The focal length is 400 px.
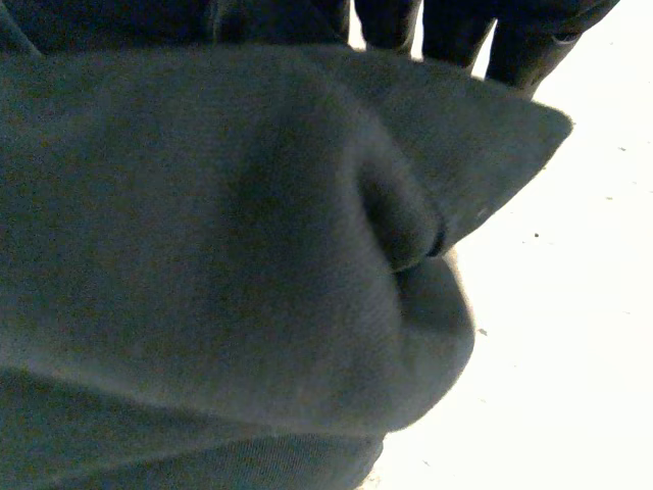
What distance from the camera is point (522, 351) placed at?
1.590 ft

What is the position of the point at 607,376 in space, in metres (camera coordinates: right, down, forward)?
(0.337, 0.160, 0.472)

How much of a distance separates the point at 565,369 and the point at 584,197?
0.721ft

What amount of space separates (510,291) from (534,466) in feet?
0.66

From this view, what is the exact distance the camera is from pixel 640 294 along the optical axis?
1.604 feet

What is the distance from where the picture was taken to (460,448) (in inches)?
18.42

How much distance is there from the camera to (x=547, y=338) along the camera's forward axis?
0.48 meters

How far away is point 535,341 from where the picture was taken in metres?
0.49

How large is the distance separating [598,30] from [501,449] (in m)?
0.58

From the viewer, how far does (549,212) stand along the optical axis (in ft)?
1.70

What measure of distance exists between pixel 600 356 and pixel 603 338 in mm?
22

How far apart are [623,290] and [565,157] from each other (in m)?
0.18

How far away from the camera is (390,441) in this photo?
1.559 ft

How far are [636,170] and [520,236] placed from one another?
0.18 meters

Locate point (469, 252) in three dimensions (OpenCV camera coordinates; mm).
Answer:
(188, 14, 514)

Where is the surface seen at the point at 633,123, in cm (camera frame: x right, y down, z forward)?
(41.7, -16.0, 53.6)

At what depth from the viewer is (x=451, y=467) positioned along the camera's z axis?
0.47 metres

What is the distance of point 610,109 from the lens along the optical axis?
54.2 cm
